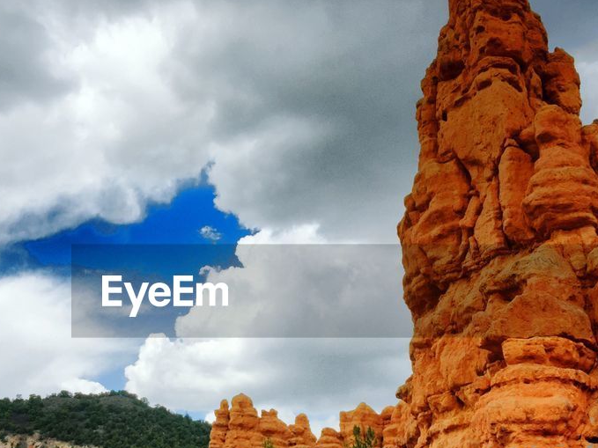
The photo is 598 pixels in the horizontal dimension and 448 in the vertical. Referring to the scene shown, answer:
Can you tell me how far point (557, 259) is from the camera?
41.4 m

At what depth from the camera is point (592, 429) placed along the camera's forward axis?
34906mm

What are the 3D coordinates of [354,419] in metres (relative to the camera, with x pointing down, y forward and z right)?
(19.09, 68.63, 5.38)

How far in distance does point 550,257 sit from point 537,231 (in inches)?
97.8

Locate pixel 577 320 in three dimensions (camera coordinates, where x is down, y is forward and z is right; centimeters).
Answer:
(515, 3823, 1446)

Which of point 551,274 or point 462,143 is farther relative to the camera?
point 462,143

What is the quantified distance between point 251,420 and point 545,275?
37.0 m

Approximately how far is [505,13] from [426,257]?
1882cm

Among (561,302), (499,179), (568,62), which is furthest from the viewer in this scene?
(568,62)

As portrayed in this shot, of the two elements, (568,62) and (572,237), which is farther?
(568,62)

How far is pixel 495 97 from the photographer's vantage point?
49056 mm

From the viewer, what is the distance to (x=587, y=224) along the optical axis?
42755 mm

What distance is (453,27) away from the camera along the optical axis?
185 ft

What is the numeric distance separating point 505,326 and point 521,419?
214 inches

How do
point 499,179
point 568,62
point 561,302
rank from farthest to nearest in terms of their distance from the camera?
1. point 568,62
2. point 499,179
3. point 561,302

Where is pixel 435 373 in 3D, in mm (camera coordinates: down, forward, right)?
(9507, 45139, 8566)

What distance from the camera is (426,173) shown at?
170 ft

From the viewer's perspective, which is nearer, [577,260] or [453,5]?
[577,260]

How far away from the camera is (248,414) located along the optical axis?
2706 inches

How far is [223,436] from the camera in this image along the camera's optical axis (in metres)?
68.4

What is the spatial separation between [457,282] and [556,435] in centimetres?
1429

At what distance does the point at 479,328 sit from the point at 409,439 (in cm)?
1262

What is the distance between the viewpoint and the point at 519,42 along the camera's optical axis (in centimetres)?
5236
